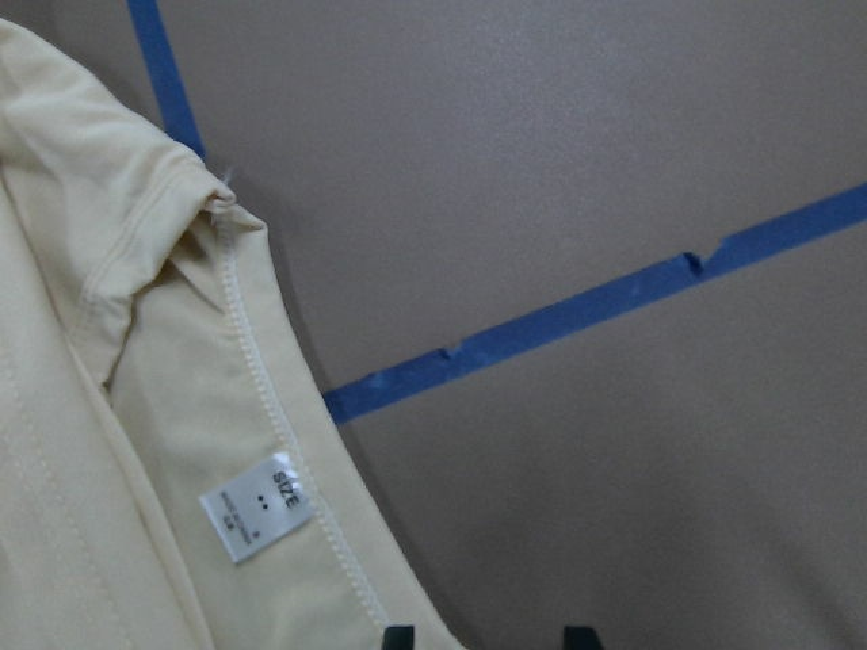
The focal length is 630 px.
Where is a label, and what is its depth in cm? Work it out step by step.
Position in the image: (254, 508)
Endpoints: (217, 530), (299, 484)
Span in pixels = sqrt((299 - 217)^2 + (530 - 484)^2) = 94 px
True span ≈ 2.7 cm
Depth = focal length * true span / span in pixels = 630 * 2.7 / 94 = 18.1 cm
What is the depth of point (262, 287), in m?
0.189
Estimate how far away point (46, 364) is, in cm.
18.1
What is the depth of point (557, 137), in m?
0.191
